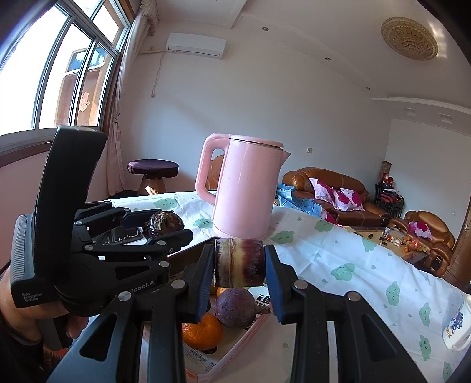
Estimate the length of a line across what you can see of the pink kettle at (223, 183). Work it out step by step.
Actual size ≈ 18.5 cm
Edge pixels: (196, 178), (274, 194)
Size in pixels = sqrt((274 - 196)^2 + (194 - 178)^2) = 80 px
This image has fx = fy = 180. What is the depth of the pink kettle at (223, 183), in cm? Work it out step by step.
Distance = focal length * actual size / size in pixels = 180 * 18.5 / 80 = 41.6 cm
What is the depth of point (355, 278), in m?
0.30
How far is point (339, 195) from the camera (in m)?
2.41
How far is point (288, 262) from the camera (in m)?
0.34
